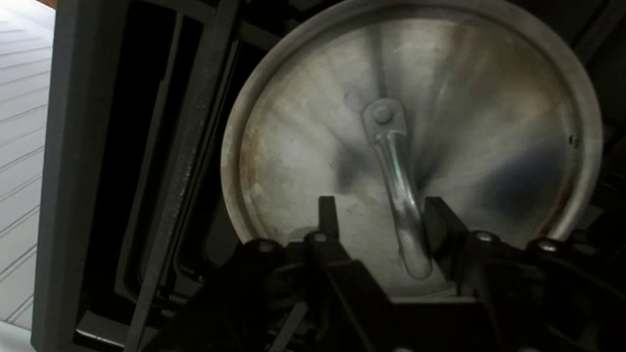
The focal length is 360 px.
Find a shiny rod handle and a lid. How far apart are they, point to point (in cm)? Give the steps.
Shiny rod handle: at (398, 171), depth ≈ 16.2 cm
Lid: at (303, 147), depth ≈ 17.8 cm
Gap in the image plane ≈ 4.5 cm
Depth gap = 17.8 - 16.2 = 1.6 cm
Distance = √(gap in the image plane² + depth gap²) = √(4.5² + 1.6²) = 4.8 cm
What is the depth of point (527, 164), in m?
0.175
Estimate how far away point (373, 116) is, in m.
0.166
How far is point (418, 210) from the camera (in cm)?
16.3
